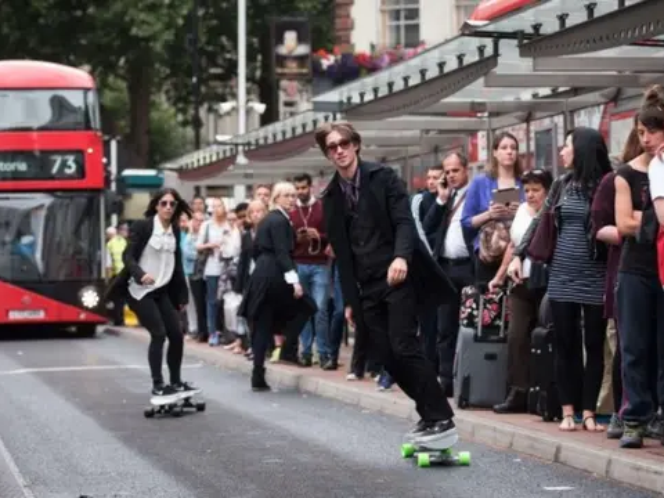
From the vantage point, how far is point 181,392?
50.1 ft

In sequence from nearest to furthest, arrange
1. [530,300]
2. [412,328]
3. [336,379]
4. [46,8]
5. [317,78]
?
[412,328]
[530,300]
[336,379]
[317,78]
[46,8]

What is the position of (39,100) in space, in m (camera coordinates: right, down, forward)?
(-4.44, -2.26, 29.41)

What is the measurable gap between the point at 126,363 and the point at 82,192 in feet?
21.5

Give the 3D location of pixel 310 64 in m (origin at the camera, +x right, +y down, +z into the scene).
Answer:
(-0.44, -3.83, 40.10)

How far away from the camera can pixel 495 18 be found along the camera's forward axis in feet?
52.3

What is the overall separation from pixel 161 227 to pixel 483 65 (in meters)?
2.96

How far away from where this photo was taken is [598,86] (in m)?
16.1

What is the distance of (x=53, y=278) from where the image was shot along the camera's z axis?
1168 inches

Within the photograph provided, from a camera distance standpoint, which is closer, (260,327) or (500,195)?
(500,195)

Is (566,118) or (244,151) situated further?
(244,151)

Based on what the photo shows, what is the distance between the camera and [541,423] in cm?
1249

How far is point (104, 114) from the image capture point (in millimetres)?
46248

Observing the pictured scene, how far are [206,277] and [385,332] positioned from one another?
45.9 feet

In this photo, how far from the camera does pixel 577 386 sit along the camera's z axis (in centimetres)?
1207

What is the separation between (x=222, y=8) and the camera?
5100cm

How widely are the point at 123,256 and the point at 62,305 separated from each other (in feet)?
46.7

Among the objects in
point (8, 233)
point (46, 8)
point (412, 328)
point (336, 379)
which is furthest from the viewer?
point (46, 8)

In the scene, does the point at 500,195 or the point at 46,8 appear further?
the point at 46,8

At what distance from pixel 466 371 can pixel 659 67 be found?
10.4ft

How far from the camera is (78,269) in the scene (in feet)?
97.5

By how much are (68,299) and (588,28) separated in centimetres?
1771

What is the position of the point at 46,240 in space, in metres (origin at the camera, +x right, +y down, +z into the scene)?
(-4.34, -0.14, 29.42)
